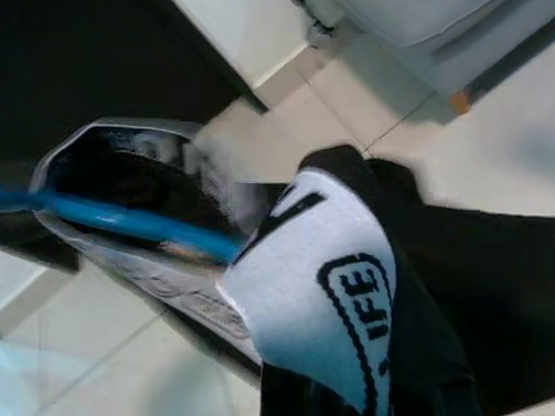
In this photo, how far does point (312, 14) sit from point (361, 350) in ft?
3.39

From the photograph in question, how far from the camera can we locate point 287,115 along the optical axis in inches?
45.55

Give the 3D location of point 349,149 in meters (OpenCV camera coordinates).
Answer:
(0.016, -0.013, 0.100)

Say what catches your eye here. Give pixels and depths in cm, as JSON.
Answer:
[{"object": "cloth", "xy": [370, 370], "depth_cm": 6.4}]

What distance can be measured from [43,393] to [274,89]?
3.159 ft

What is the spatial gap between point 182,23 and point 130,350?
2.503ft

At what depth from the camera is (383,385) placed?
64mm

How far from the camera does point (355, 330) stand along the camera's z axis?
63 millimetres

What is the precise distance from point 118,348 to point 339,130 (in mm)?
738

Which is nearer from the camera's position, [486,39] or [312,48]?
[486,39]

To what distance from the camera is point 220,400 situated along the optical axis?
91.8cm

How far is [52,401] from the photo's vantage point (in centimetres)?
114.7

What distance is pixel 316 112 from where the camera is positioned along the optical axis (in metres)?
1.10

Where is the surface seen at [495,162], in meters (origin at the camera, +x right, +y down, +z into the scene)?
(0.403, -0.084, 0.802)

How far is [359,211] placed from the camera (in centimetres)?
6.8

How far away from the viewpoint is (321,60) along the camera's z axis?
1142 mm

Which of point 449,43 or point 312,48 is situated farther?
point 312,48

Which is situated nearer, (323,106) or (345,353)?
(345,353)
